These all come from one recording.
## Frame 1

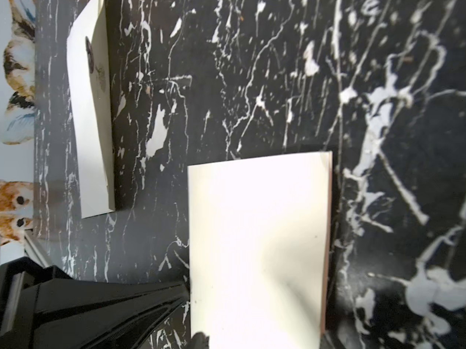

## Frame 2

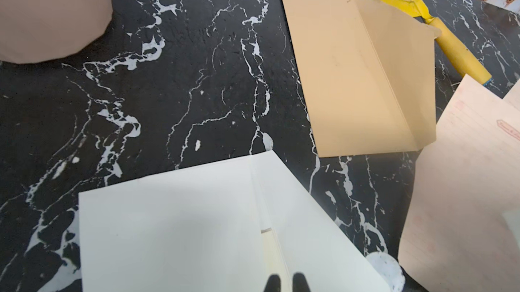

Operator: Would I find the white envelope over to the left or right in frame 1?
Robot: left
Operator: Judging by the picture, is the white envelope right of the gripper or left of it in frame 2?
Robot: left
